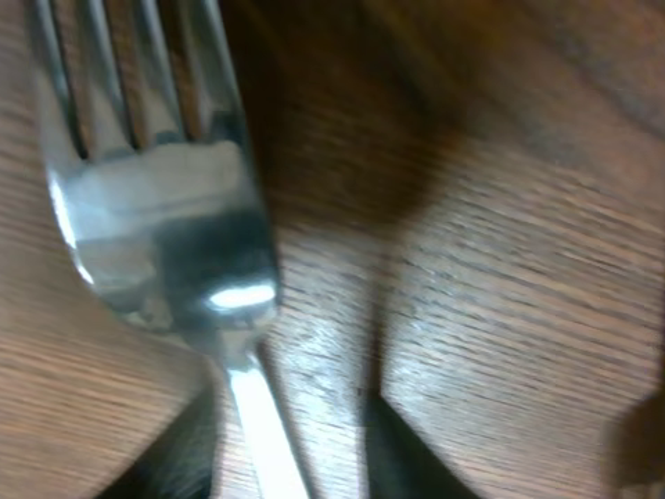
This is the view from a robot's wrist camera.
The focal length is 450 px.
camera range to the point at (x=244, y=193) - 2 inches.
the point at (x=420, y=392) z distance from camera - 4 inches.
the point at (x=606, y=309) observed depth - 3 inches.
farther object (the point at (x=475, y=383) | the point at (x=550, y=88)) - The point at (x=475, y=383).
the point at (x=326, y=301) depth - 3 inches.
